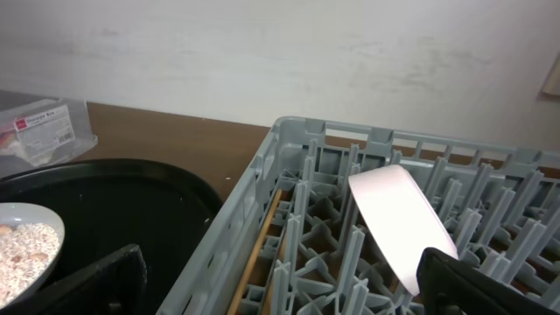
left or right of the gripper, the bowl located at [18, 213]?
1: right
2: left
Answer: 2
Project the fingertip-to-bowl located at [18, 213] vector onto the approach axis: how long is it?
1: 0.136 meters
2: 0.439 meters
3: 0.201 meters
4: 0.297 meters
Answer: 3
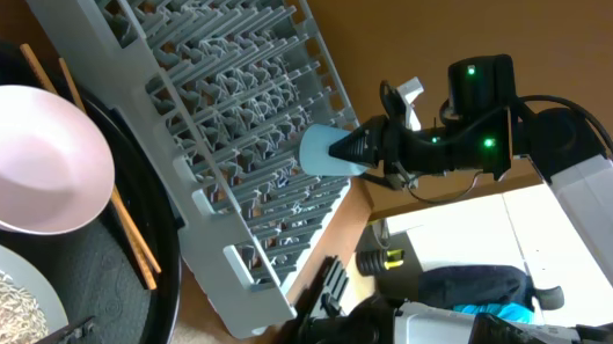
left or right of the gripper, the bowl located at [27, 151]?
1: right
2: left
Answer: 2
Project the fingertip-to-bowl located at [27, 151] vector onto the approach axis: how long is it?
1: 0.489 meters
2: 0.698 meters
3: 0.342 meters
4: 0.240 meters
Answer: 4
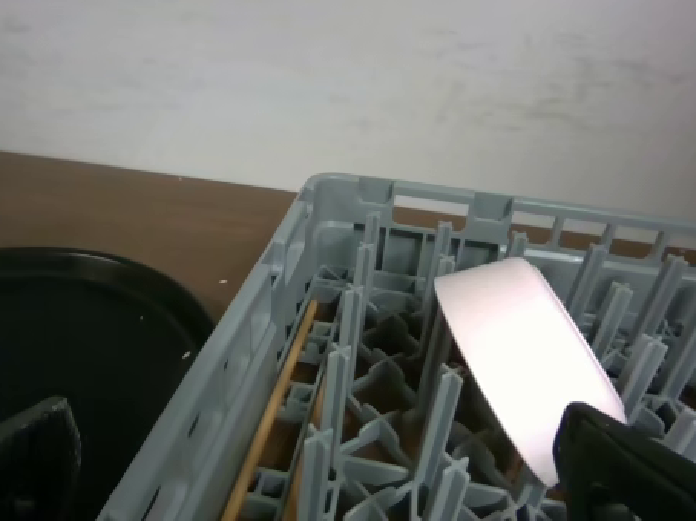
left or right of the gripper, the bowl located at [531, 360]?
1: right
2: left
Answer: 1
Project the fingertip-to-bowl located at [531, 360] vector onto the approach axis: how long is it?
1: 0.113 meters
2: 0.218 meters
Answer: 1
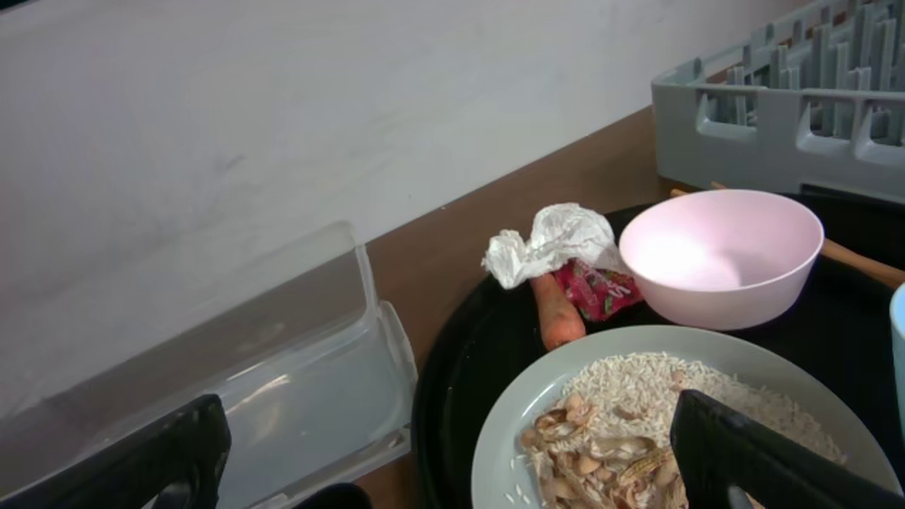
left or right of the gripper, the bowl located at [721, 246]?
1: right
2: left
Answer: 1
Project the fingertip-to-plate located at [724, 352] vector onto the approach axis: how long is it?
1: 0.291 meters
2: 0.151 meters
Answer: 2
